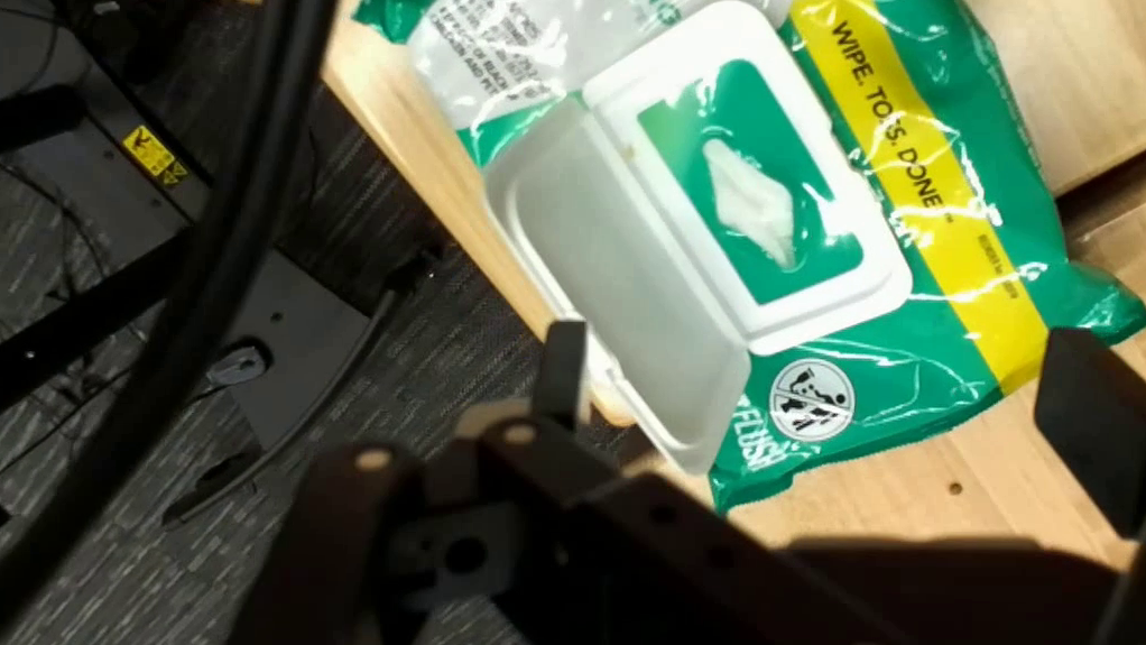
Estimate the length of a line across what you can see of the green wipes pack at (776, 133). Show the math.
Real size: about 14.1 cm
Opposite edges: (537, 285), (968, 12)
Size in the image = sqrt((968 - 537)^2 + (285 - 12)^2) = 510 px
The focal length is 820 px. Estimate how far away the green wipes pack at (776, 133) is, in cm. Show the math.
Distance from the camera = focal length * real size / size in the image = 820 * 14.1 / 510 = 22.7 cm
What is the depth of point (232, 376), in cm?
134.2
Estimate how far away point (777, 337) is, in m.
0.278
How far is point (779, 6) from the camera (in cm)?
22.9
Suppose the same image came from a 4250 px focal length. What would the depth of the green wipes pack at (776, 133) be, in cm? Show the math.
Distance from the camera = focal length * real size / size in the image = 4250 * 14.1 / 510 = 117.5 cm
